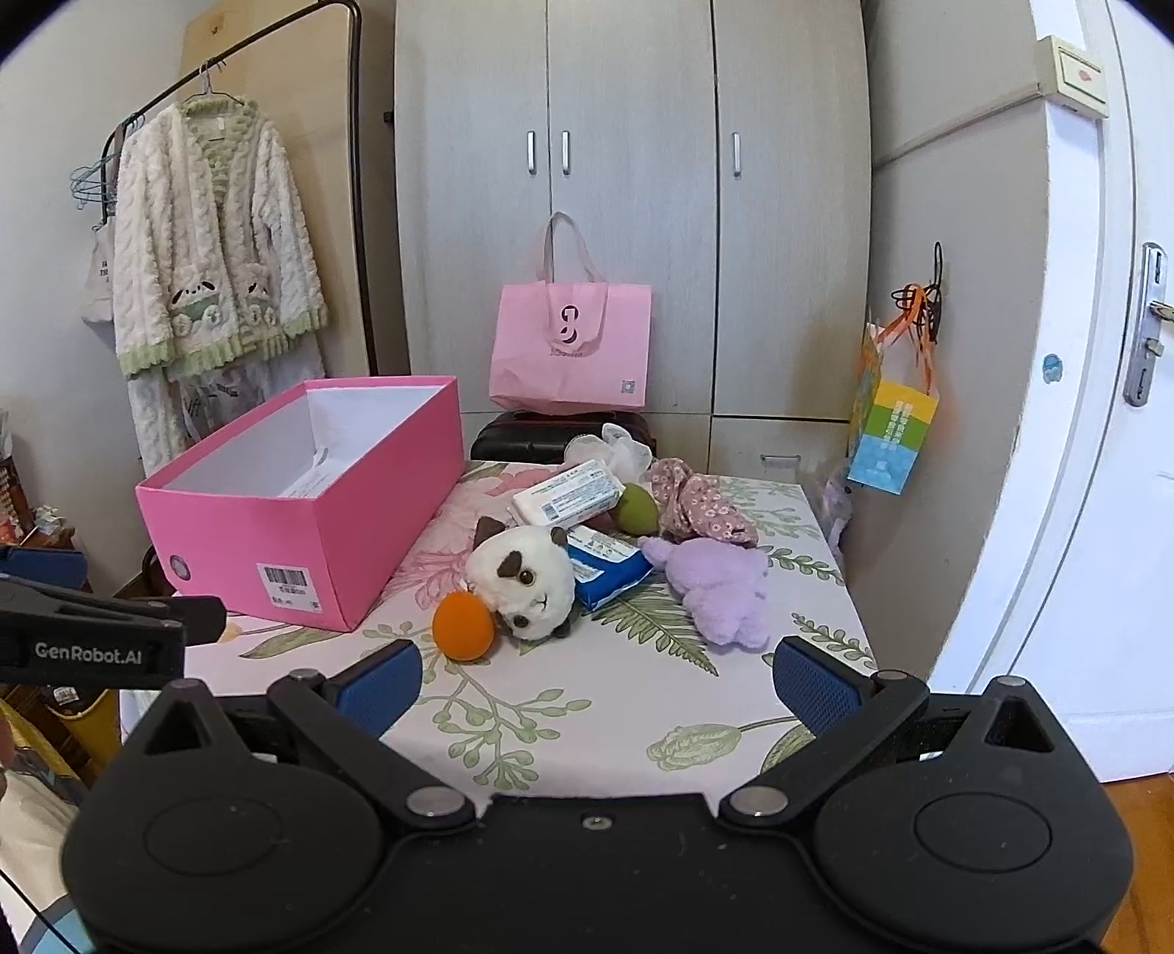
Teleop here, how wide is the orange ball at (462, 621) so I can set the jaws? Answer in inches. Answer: about 1.6 inches
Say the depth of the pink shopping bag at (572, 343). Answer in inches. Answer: about 41.1 inches
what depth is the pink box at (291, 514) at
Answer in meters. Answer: about 0.311 meters
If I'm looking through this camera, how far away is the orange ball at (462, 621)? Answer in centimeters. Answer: about 33.2 centimeters
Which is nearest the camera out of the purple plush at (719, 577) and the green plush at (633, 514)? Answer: the purple plush
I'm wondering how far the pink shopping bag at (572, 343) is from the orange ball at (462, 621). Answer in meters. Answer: about 0.822 meters
